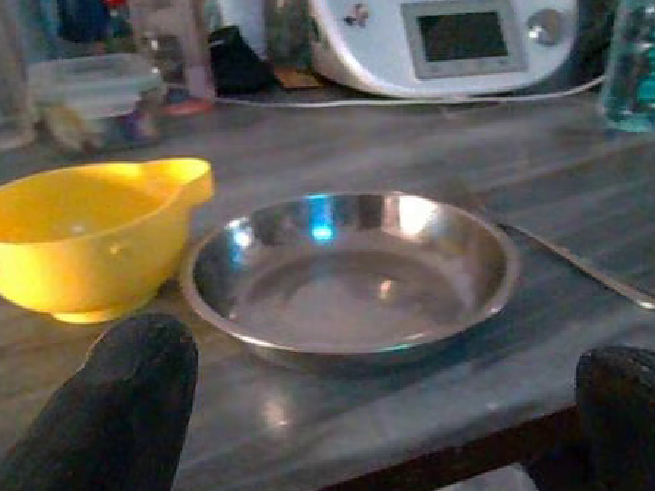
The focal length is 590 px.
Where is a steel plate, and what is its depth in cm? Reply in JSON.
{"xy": [352, 274], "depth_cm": 32.1}
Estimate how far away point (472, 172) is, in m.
0.45
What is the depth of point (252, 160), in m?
0.49
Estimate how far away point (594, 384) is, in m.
0.10
